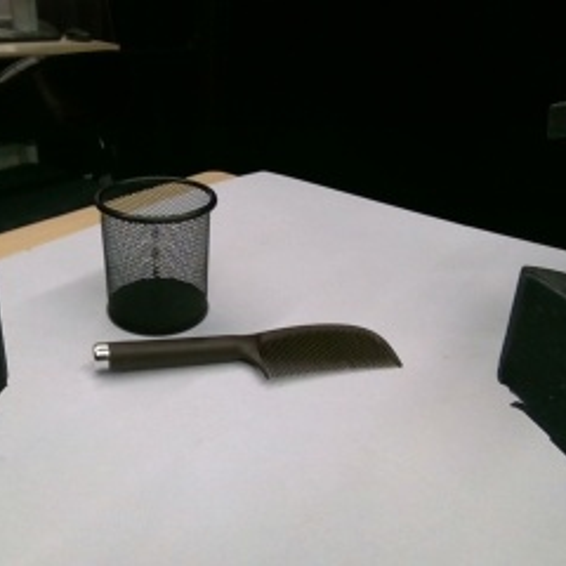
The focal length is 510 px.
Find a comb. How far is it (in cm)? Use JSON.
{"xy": [251, 350], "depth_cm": 36.5}
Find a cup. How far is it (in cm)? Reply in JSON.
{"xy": [156, 253], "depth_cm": 36.0}
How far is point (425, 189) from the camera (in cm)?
97.7
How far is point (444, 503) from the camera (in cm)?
27.0
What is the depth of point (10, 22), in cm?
160.7
